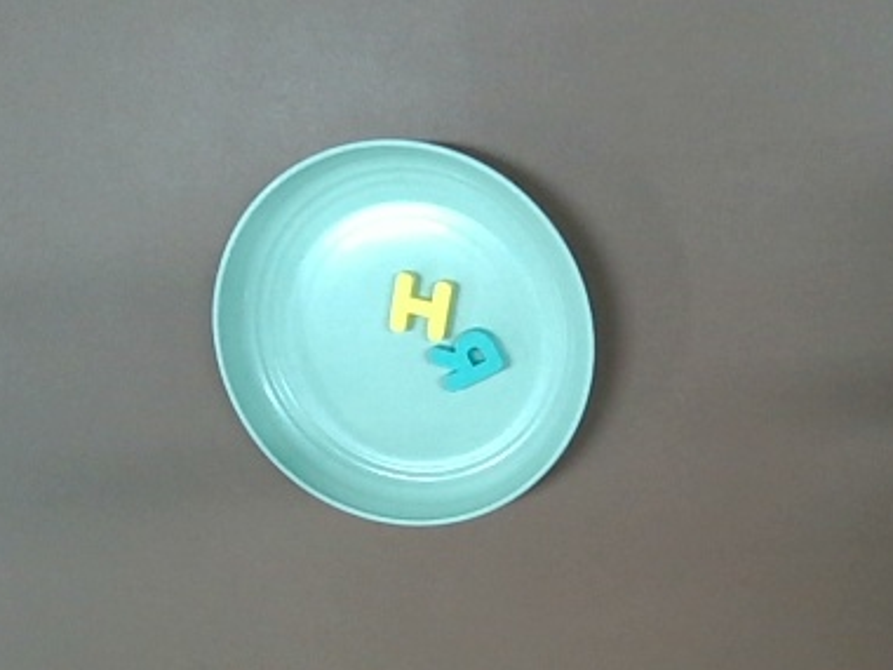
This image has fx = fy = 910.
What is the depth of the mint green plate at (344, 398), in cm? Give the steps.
Actual span ≈ 19.7 cm
Edges: (404, 142), (404, 523)
Span in the image = 523 - 142 = 381 px
Distance from the camera = focal length * actual span / span in the image = 910 * 19.7 / 381 = 47.1 cm
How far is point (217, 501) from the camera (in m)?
0.53
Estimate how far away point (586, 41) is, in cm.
43.1
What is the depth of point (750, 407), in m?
0.47
